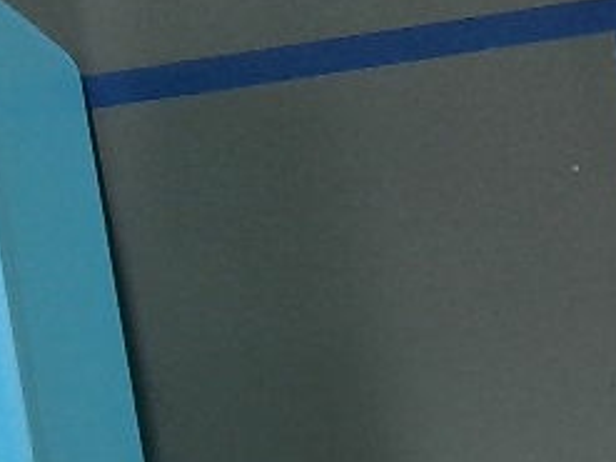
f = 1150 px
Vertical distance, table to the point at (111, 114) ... 0.0 cm.
